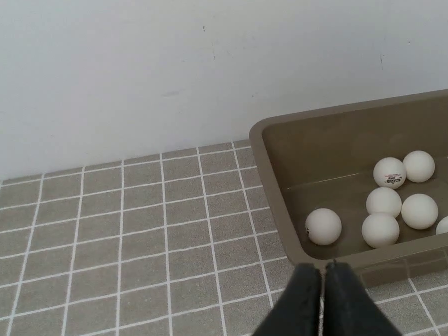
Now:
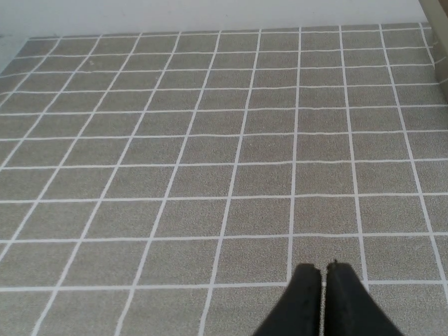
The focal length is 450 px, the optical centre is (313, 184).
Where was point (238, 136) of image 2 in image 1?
[116, 296]
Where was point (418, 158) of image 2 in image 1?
[273, 289]
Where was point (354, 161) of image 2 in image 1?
[222, 304]
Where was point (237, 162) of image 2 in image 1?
[119, 326]
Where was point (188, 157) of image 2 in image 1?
[71, 329]
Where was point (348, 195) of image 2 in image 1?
out of view
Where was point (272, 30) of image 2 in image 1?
[135, 161]
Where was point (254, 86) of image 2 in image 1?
[125, 233]
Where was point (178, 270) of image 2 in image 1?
out of view
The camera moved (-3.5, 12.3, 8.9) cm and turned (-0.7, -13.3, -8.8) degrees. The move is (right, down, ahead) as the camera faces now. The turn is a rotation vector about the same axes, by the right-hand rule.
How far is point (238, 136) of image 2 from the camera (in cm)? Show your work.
Match in image 1: (116, 296)
Lens distortion: small
With the camera's turn undone = (116, 296) rotated by (0.7, 13.3, 8.8) degrees = (218, 261)
Disparity in y = 261 - 136 = 125 px
Pixels from centre = 261 - 184 = 77 px
Depth = (focal length * move down - pixels from centre * move ahead) / disparity = (450 * 12.3 - 77 * 8.9) / 125 = (5535 - 685.3) / 125 = 4849.7 / 125 = 38.8 cm
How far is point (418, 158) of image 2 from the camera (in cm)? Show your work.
Match in image 1: (273, 289)
Lens distortion: small
With the camera's turn undone = (273, 289) rotated by (0.7, 13.3, 8.8) degrees = (362, 284)
Disparity in y = 284 - 158 = 126 px
Pixels from centre = 284 - 184 = 100 px
Depth = (focal length * move down - pixels from centre * move ahead) / disparity = (450 * 12.3 - 100 * 8.9) / 126 = (5535 - 890) / 126 = 4645 / 126 = 36.9 cm
